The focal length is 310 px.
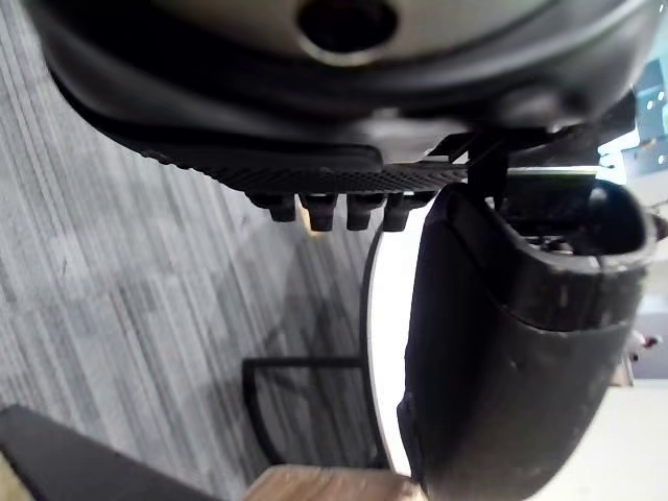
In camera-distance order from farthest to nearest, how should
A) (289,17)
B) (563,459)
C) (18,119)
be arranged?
(18,119)
(563,459)
(289,17)

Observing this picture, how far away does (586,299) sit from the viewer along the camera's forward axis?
46mm

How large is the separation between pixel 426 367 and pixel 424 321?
10 millimetres

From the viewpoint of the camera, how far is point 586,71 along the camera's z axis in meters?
0.039

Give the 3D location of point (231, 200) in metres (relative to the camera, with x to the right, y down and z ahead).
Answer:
(-0.341, -0.191, 0.911)

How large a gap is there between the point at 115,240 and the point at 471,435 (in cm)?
85.9

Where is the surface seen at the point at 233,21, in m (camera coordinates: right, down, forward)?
(-0.013, -0.029, 0.036)

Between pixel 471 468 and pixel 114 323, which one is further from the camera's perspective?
pixel 114 323

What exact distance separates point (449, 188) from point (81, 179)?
878 millimetres

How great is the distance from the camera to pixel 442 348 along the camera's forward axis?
0.062m

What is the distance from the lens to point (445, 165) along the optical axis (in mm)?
68

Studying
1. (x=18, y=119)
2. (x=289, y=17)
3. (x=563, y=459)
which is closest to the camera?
(x=289, y=17)

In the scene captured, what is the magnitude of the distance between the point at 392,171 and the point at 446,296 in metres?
0.031

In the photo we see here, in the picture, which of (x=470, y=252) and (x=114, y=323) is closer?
(x=470, y=252)

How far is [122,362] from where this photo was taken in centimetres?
69.1

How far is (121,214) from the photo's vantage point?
2.379ft

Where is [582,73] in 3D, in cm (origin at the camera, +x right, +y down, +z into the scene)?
(3.0, -2.4, 3.9)

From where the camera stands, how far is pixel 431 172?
7.1 cm

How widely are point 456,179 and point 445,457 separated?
6.3 cm

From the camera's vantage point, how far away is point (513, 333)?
0.049 m

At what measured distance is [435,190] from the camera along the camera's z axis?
88mm

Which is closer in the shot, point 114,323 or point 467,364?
point 467,364

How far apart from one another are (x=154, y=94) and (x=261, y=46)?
1.7cm
